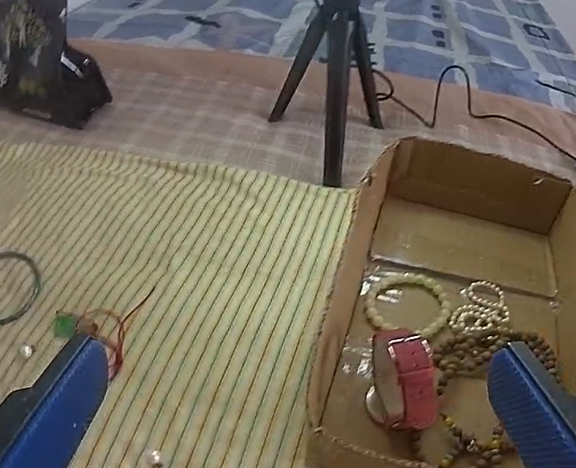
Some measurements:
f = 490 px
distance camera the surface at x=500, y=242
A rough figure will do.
~38 centimetres

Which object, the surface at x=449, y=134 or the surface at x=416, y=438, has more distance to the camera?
the surface at x=449, y=134

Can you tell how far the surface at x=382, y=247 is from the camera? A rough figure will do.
~37 centimetres

